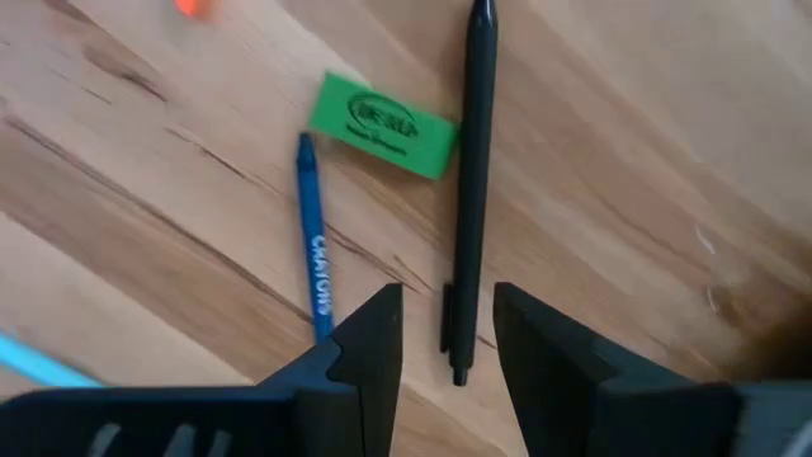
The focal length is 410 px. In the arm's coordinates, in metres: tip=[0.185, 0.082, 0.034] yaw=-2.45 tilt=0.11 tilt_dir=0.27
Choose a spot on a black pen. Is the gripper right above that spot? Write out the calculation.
Black pen: at (471, 177)
Going straight down, the gripper lands at: (454, 242)
Error right in the picture ≈ 0.005 m
Error up in the picture ≈ 0.025 m
Picture right, in the arm's axes = (cos(yaw), sin(yaw)) = (cos(-2.45), sin(-2.45)) = (-0.770, -0.638)
Picture up, in the arm's axes = (-sin(yaw), cos(yaw)) = (0.638, -0.770)
Move = error right × picture right + error up × picture up = 0.005 × (-0.770, -0.638) + 0.025 × (0.638, -0.770) = (0.012, -0.022) m
Goal = tip + move = (0.185, 0.082) + (0.012, -0.022) = (0.197, 0.060) m
Length of the move = √(0.012² + (-0.022)²) = 0.025 m
Lined up (within 0.02 m)? 0.025 ≥ 0.02, so no
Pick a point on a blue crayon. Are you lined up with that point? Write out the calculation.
Blue crayon: at (315, 248)
Going straight down, the gripper lands at: (454, 242)
Error right in the picture ≈ -0.052 m
Error up in the picture ≈ -0.003 m
Picture right, in the arm's axes = (cos(yaw), sin(yaw)) = (cos(-2.45), sin(-2.45)) = (-0.770, -0.638)
Picture up, in the arm's axes = (-sin(yaw), cos(yaw)) = (0.638, -0.770)
Move = error right × picture right + error up × picture up = -0.052 × (-0.770, -0.638) + (-0.003) × (0.638, -0.770) = (0.038, 0.035) m
Goal = tip + move = (0.185, 0.082) + (0.038, 0.035) = (0.223, 0.117) m
Length of the move = √(0.038² + 0.035²) = 0.052 m
Lined up (within 0.02 m)? 0.052 ≥ 0.02, so no
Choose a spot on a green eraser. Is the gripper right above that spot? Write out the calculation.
Green eraser: at (382, 125)
Going straight down, the gripper lands at: (454, 242)
Error right in the picture ≈ -0.026 m
Error up in the picture ≈ 0.042 m
Picture right, in the arm's axes = (cos(yaw), sin(yaw)) = (cos(-2.45), sin(-2.45)) = (-0.770, -0.638)
Picture up, in the arm's axes = (-sin(yaw), cos(yaw)) = (0.638, -0.770)
Move = error right × picture right + error up × picture up = -0.026 × (-0.770, -0.638) + 0.042 × (0.638, -0.770) = (0.047, -0.016) m
Goal = tip + move = (0.185, 0.082) + (0.047, -0.016) = (0.232, 0.066) m
Length of the move = √(0.047² + (-0.016)²) = 0.050 m
Lined up (within 0.02 m)? 0.050 ≥ 0.02, so no
